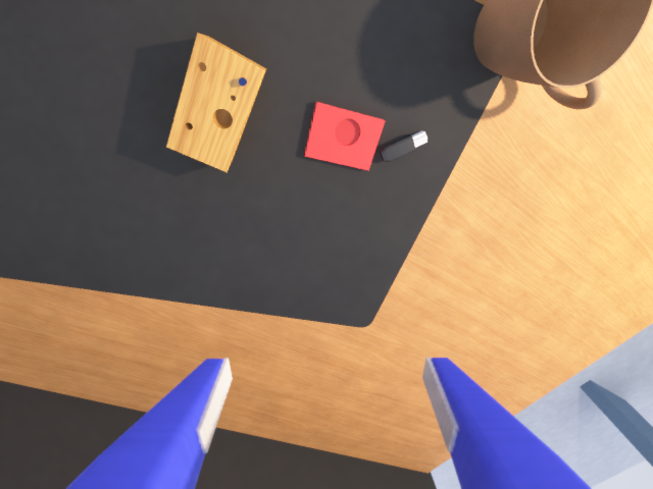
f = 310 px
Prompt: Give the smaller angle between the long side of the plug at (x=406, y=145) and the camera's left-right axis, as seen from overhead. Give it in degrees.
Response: approximately 23°

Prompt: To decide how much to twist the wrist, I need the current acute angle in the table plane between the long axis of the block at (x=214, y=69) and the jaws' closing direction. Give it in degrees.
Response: approximately 62°

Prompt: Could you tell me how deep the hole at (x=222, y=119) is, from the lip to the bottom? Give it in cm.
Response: approximately 1.5 cm

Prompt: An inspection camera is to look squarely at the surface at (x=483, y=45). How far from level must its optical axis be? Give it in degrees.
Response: approximately 9°

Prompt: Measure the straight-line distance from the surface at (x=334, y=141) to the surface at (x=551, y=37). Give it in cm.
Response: approximately 22.7 cm

